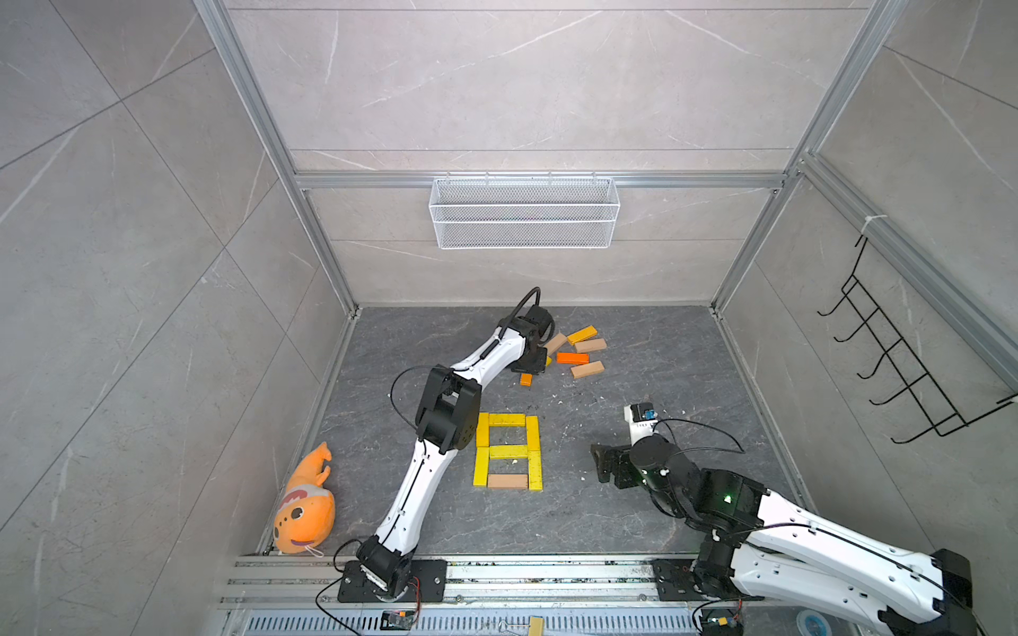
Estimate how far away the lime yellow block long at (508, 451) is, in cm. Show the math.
Edges: (489, 451), (528, 451)
Actual span: about 9.4 cm
Span in the image = 528 - 489 = 39 px
Focal length: about 390 px
Distance from the camera = focal length * actual span / span in the image = 390 * 9.4 / 39 = 94.0 cm
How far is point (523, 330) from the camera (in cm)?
78.6
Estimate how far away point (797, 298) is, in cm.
94.8
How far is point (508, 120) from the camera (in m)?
0.84
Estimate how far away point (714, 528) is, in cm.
51.3
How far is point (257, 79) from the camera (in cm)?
78.5
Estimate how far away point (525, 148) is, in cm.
88.8
